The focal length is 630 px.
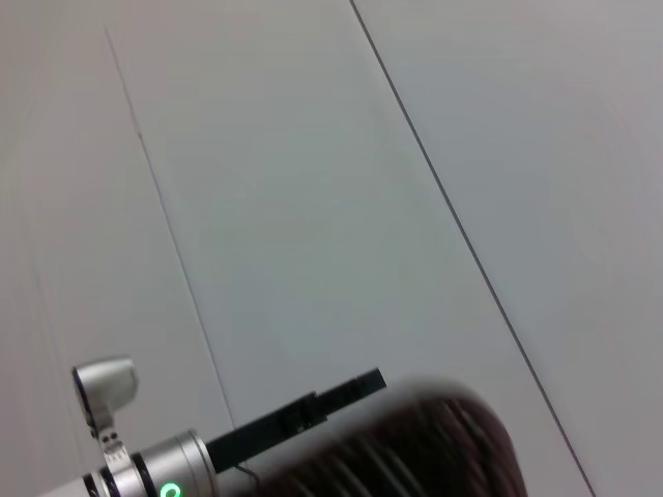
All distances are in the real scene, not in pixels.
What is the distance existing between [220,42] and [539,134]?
0.450 m

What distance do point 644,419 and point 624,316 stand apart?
0.079m

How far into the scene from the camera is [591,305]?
1.645ft

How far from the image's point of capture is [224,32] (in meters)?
0.791

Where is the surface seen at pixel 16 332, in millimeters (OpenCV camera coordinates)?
(-549, 141, 1079)

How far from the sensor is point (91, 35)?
996 mm

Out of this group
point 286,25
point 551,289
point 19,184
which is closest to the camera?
point 551,289

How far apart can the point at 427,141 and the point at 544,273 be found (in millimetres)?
167

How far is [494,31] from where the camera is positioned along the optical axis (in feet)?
1.802

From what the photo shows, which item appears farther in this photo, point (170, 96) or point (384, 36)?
point (170, 96)

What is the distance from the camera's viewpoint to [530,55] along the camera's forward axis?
20.74 inches

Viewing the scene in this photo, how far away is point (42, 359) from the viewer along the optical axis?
1.012 meters

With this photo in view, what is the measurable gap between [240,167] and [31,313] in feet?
1.745

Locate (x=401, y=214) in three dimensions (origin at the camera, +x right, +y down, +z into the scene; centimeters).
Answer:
(6.0, -3.4, 60.3)

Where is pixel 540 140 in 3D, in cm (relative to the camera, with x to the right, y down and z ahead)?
(16.6, -9.0, 52.0)

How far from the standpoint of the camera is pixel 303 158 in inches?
27.13

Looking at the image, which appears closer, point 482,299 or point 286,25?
point 482,299

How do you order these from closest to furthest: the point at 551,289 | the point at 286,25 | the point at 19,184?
1. the point at 551,289
2. the point at 286,25
3. the point at 19,184

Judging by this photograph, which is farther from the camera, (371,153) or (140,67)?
(140,67)

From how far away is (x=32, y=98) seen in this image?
3.629 feet

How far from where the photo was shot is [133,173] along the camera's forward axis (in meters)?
0.894

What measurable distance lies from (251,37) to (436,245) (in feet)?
1.207

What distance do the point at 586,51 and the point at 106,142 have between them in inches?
27.61
